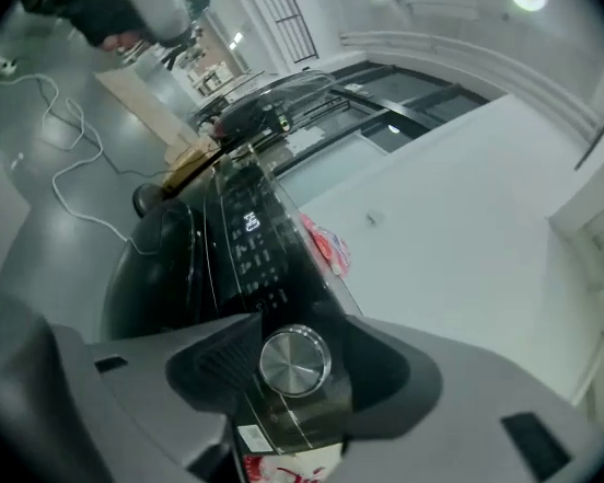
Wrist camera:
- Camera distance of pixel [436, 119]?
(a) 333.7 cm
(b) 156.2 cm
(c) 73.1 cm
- b
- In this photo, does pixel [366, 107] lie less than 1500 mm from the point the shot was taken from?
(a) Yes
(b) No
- b
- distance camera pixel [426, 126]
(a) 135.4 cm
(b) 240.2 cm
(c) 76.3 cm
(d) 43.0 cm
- a
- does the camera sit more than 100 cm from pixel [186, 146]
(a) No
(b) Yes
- b
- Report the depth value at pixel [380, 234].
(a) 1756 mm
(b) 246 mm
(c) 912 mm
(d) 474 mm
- c
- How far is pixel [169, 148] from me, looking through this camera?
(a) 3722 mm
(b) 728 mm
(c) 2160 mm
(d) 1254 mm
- d
